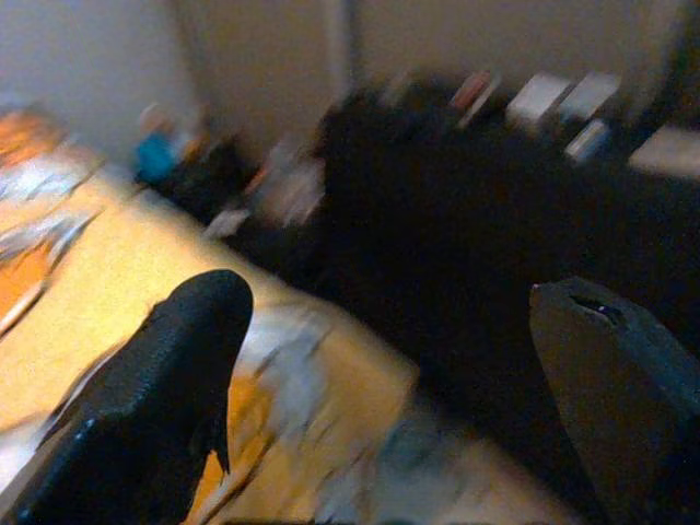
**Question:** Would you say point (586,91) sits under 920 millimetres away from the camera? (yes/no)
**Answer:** yes

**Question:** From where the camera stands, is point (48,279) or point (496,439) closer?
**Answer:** point (48,279)

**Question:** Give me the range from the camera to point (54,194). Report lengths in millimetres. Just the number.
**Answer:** 573

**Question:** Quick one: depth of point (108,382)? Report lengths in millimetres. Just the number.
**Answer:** 62

